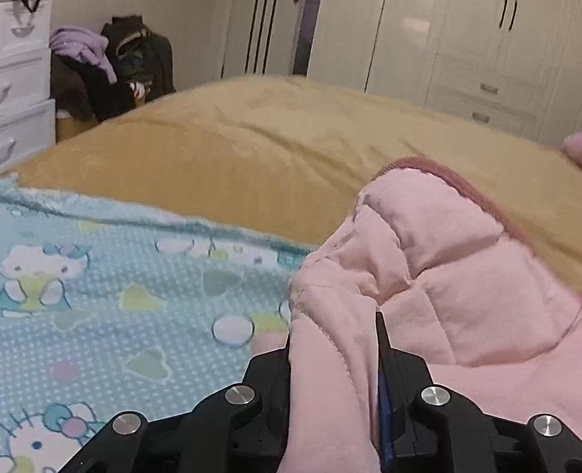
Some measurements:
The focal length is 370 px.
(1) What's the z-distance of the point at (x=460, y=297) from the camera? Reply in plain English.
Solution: 0.139 m from the camera.
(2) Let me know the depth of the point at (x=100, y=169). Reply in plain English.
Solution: The camera is 0.445 m from the point at (x=100, y=169).
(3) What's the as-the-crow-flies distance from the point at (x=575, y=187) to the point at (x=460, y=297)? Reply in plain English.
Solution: 1.033 m
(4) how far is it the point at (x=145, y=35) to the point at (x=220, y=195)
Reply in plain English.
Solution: They're about 1.705 m apart.
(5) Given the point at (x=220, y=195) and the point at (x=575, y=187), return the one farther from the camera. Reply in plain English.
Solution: The point at (x=575, y=187), by depth.
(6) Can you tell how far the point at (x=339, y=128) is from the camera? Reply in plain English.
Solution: The point at (x=339, y=128) sits about 0.816 m away.
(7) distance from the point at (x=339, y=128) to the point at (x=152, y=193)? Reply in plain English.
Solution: About 0.526 m apart.
